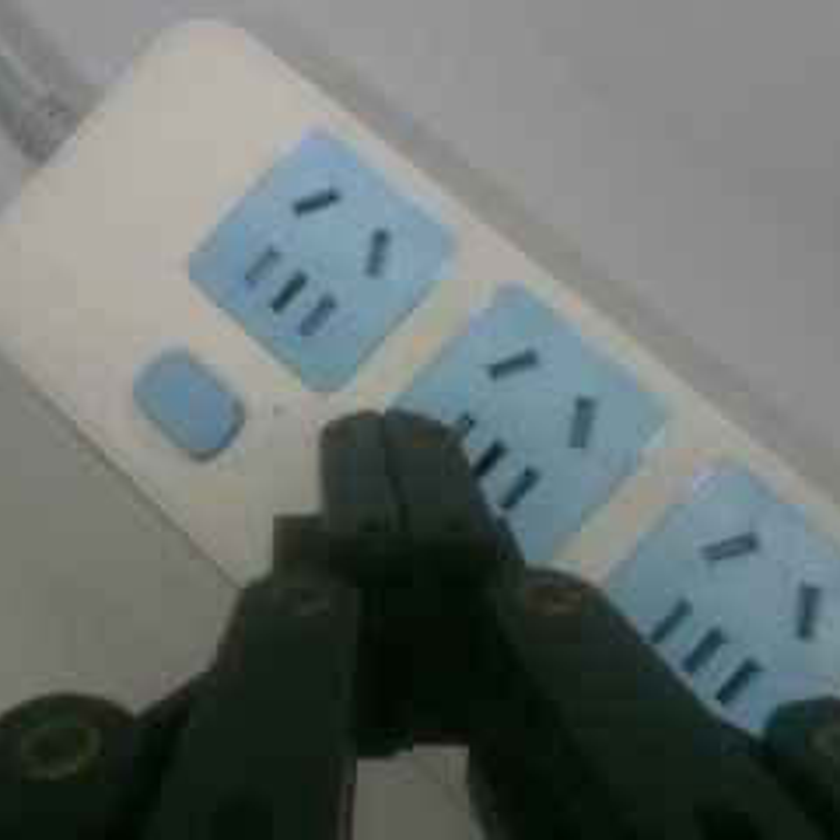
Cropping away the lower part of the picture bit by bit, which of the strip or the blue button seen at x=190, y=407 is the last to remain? the strip
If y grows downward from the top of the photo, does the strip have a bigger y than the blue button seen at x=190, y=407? no
